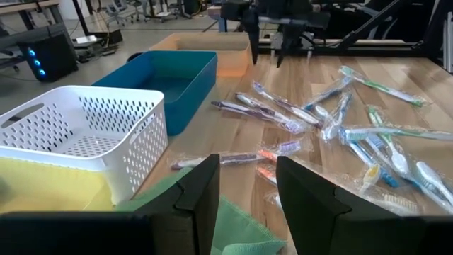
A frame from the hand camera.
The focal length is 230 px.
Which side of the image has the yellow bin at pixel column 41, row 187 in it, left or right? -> left
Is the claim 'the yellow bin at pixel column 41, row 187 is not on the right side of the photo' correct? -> yes
